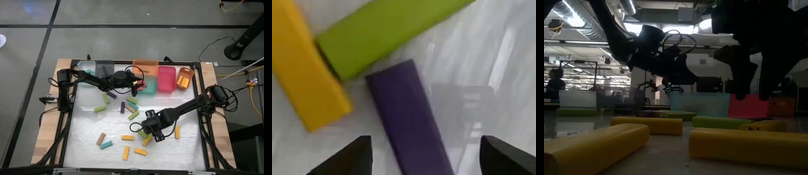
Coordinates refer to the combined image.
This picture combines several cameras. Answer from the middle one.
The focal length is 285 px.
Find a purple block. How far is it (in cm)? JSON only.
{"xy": [413, 137], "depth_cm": 13.6}
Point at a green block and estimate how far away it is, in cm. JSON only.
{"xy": [396, 10], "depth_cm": 12.8}
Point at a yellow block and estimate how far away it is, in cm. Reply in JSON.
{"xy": [287, 45], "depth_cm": 12.9}
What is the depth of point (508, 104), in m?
0.15
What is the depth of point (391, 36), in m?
0.13
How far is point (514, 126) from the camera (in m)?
0.15
